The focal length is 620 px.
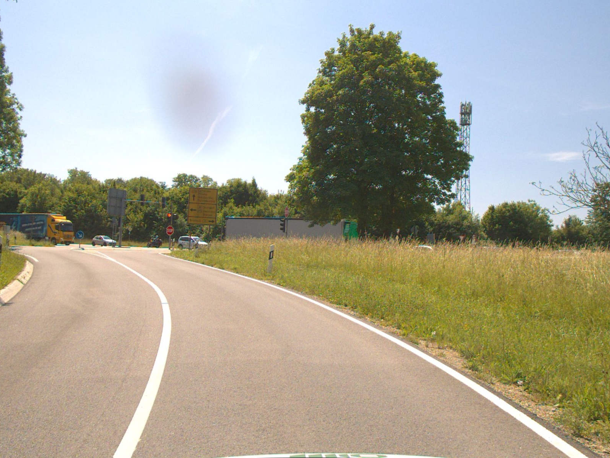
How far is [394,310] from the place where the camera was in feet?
36.5

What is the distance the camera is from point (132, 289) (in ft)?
49.2

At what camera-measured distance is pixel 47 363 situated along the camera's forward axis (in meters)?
7.24

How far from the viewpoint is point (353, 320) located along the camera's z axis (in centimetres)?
1025

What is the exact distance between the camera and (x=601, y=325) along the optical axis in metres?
9.67

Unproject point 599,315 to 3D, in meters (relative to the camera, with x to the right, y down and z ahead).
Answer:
(4.71, 1.32, 9.84)

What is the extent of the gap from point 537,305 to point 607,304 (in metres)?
1.57

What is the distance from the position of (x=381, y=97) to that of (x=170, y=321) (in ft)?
99.4

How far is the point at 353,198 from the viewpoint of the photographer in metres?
38.7

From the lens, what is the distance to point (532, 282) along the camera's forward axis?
1261 cm

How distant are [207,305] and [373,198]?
86.2ft

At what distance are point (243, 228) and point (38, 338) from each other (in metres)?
63.3

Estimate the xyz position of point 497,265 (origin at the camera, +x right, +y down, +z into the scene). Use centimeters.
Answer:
(461, 82, 1472)

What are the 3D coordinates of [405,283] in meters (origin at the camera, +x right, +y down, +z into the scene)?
(2.75, 1.41, 16.81)

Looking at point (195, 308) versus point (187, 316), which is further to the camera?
point (195, 308)

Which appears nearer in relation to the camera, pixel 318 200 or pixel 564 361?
pixel 564 361

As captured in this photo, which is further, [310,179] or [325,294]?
[310,179]

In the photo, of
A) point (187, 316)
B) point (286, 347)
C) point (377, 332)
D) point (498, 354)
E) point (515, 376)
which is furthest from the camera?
point (187, 316)

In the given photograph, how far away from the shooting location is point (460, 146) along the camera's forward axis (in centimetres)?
4181

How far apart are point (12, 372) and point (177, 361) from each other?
178cm

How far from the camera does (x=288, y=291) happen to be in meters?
14.9

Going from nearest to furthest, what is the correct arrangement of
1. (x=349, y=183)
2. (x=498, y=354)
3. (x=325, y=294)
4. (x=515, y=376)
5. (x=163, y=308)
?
(x=515, y=376) < (x=498, y=354) < (x=163, y=308) < (x=325, y=294) < (x=349, y=183)

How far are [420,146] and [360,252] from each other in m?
20.7
